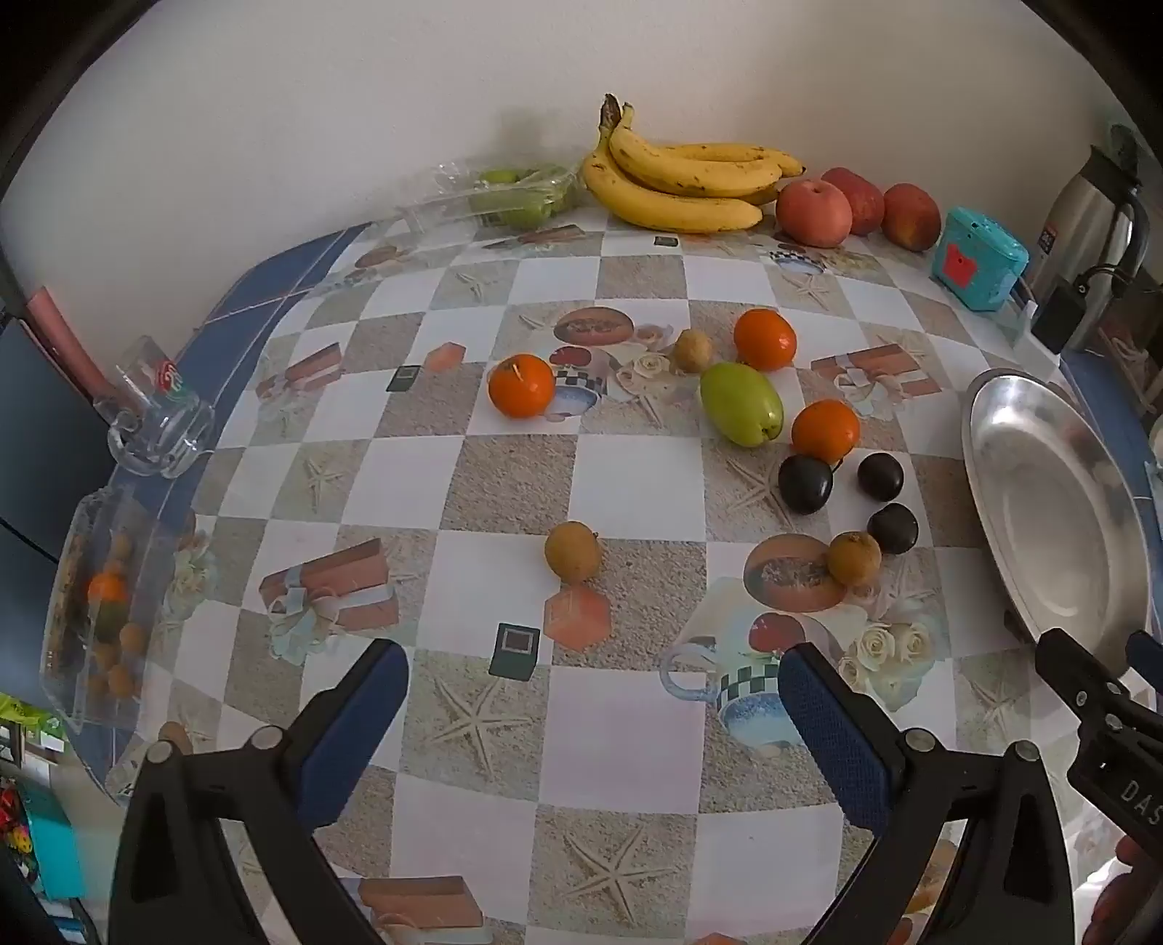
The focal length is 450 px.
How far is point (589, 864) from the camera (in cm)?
14.1
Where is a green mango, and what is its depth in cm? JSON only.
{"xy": [742, 404], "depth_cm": 20.3}
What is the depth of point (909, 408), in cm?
23.1
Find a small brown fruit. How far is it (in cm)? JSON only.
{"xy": [573, 551], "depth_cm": 18.7}
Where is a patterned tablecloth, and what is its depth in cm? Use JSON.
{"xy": [640, 749], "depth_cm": 16.4}
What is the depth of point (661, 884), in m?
0.13
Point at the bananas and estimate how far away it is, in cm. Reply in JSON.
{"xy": [684, 182], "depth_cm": 30.3}
